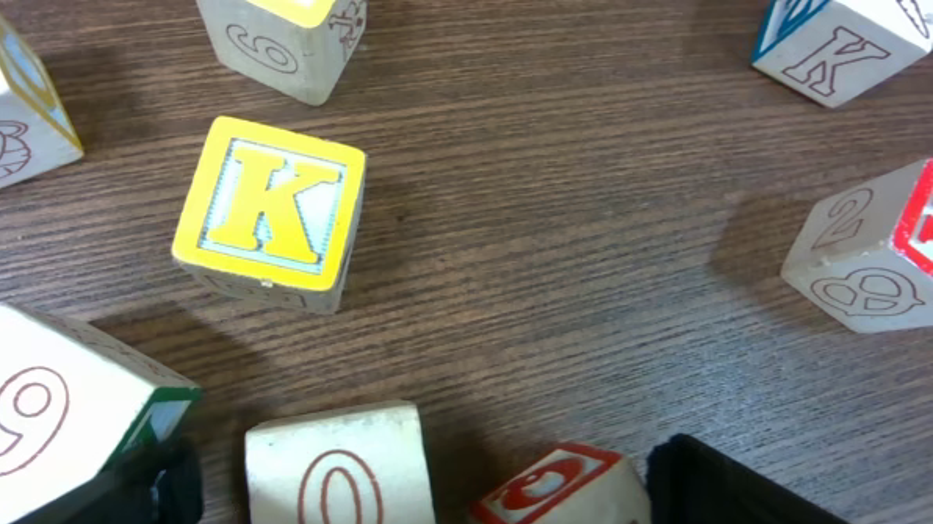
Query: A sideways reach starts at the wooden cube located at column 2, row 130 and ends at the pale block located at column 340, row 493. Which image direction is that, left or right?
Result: right
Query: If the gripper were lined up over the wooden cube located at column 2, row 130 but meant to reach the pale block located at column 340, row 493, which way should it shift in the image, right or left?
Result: right
